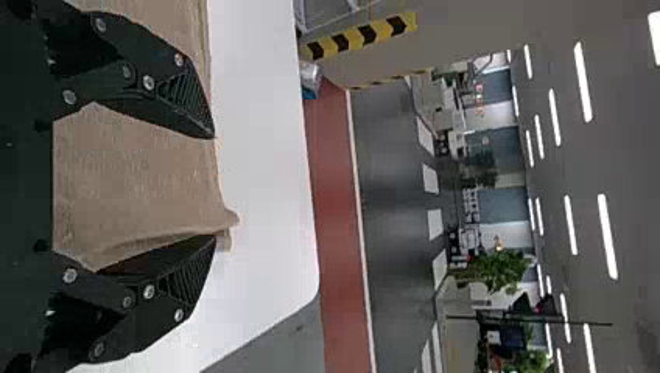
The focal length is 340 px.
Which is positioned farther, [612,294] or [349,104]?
[612,294]

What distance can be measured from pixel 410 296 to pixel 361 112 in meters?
2.50

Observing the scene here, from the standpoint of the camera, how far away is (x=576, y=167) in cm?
625.4

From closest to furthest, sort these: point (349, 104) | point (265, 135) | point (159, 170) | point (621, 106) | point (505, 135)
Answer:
point (159, 170) → point (265, 135) → point (349, 104) → point (621, 106) → point (505, 135)

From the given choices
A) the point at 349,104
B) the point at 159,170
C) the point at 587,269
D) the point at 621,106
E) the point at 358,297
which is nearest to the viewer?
the point at 159,170

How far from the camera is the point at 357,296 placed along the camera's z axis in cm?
287.0

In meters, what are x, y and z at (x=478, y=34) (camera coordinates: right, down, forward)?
(0.955, -1.000, 2.233)

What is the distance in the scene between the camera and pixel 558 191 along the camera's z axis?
7963mm

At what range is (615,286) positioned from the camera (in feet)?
16.48

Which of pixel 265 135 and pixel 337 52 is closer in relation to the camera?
pixel 265 135

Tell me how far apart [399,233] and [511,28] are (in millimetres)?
2743

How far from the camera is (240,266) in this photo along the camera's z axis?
382mm

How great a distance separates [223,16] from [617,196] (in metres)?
5.80

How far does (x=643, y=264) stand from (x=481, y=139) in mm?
9236

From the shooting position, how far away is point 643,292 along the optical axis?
163.01 inches

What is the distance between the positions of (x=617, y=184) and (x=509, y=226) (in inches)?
325.46

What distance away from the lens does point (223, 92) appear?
38.8 cm

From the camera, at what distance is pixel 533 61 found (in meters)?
8.36

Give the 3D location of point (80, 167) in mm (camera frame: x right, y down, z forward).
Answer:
(-180, -13, 237)

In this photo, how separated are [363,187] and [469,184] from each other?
10.86 m

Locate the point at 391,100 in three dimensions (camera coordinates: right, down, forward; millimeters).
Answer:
(822, -1237, 4919)

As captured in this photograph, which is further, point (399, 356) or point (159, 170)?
point (399, 356)

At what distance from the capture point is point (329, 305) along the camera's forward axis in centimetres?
247.5
